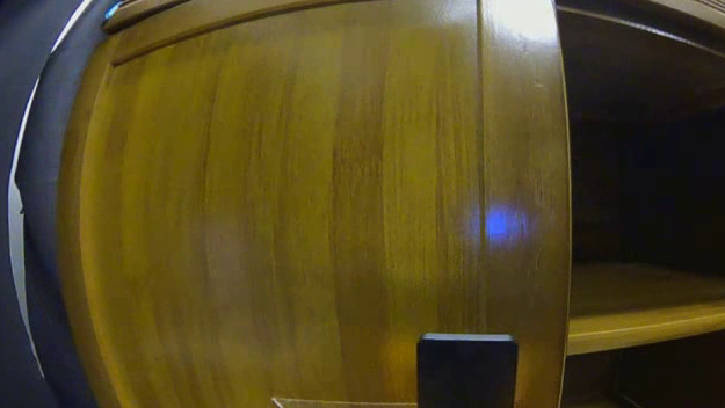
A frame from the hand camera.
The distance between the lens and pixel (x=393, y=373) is 13.7 cm.
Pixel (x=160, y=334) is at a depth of 15.9 cm.
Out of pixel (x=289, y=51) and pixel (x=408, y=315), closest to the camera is pixel (x=408, y=315).
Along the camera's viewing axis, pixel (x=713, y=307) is 13.8 cm out.
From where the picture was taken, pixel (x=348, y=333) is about 14.2 cm away.
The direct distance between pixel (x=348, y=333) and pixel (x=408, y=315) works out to 2.7 cm.
